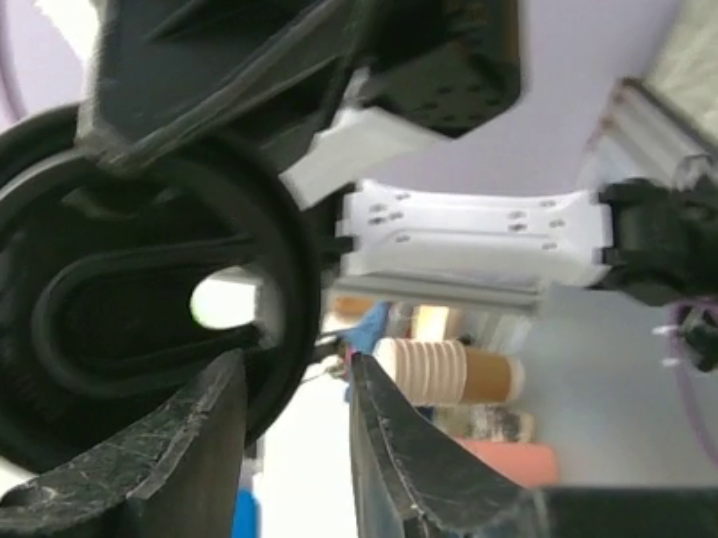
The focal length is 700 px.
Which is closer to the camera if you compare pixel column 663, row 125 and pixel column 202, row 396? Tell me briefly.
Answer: That would be pixel column 202, row 396.
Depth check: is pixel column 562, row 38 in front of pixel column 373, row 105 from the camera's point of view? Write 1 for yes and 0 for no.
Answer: 0
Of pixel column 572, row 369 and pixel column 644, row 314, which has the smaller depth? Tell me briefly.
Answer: It's pixel column 644, row 314.
